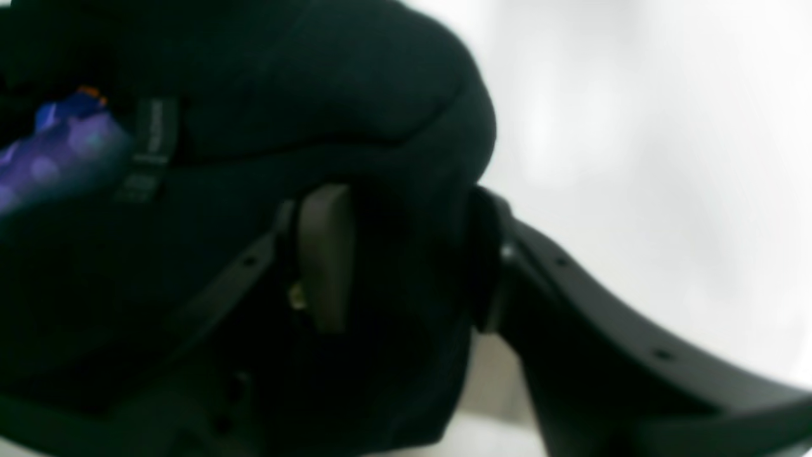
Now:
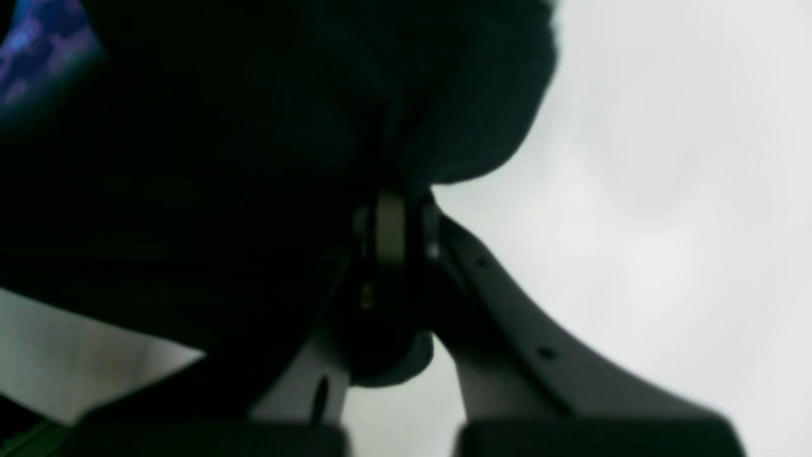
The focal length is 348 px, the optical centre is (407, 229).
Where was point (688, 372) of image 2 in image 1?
out of view
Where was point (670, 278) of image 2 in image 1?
out of view
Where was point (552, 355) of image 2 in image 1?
on the gripper
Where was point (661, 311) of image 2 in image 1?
out of view
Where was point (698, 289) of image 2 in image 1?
out of view
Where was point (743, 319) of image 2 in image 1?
out of view
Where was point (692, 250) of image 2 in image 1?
out of view
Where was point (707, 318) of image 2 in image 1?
out of view
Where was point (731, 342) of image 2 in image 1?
out of view
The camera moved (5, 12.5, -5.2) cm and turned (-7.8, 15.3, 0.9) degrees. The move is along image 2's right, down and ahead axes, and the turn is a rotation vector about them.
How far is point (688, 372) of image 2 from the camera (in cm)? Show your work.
Same point in image 1: out of view, so can't triangulate
Depth: about 18.7 cm
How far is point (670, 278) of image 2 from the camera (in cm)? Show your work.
Same point in image 1: out of view, so can't triangulate
Depth: about 18.2 cm
